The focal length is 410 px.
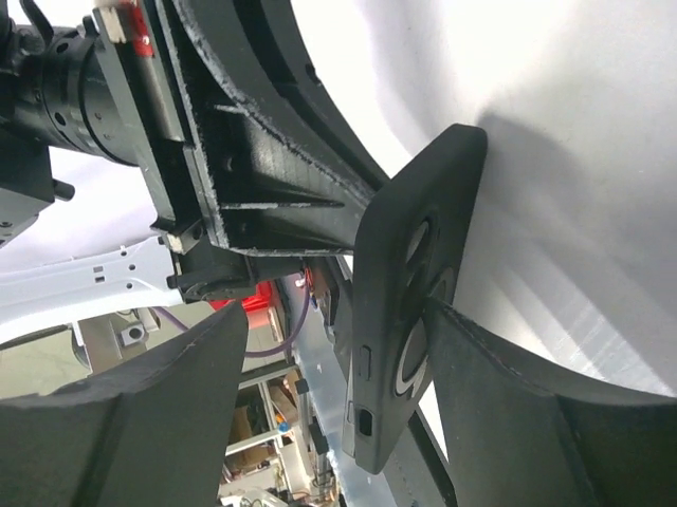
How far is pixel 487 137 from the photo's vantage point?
0.145 metres

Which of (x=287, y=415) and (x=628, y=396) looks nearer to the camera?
(x=628, y=396)

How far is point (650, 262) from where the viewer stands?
0.100 metres

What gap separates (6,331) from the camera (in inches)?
14.68

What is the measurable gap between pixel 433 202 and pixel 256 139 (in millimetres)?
73

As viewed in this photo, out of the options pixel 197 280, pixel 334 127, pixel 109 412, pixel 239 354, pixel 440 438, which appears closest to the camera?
pixel 109 412

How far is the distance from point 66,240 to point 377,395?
2.317 ft

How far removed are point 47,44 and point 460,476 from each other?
21.7 centimetres

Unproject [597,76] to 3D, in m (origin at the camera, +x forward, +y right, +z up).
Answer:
(0.101, 0.064, 0.045)

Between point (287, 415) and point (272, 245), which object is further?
point (287, 415)

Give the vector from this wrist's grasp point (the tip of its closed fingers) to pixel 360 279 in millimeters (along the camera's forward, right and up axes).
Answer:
(-37, 7, 12)

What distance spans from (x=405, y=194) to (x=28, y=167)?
19.5 cm

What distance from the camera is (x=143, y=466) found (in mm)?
71

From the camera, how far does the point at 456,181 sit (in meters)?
0.127

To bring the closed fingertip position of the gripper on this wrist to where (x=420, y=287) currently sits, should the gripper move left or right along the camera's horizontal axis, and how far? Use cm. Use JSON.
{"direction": "right", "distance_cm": 2.6}

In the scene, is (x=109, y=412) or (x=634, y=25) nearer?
(x=109, y=412)

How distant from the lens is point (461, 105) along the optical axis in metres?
0.154

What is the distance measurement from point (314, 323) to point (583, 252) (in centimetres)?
49.8

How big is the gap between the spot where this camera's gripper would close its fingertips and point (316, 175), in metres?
0.049

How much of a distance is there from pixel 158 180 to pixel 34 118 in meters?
0.076

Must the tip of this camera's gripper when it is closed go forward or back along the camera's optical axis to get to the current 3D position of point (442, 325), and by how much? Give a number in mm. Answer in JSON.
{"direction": "back", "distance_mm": 27}

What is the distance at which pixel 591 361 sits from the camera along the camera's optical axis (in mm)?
125

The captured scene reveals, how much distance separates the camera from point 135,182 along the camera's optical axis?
68.5 cm

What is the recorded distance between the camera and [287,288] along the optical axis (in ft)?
2.469

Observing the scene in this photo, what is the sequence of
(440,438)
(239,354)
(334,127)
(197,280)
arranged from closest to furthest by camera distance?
1. (239,354)
2. (334,127)
3. (440,438)
4. (197,280)

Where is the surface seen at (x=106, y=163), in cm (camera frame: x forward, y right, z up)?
(63.8, -36.4, 15.0)

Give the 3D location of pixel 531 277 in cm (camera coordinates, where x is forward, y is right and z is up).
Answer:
(14.2, 6.6, -0.6)
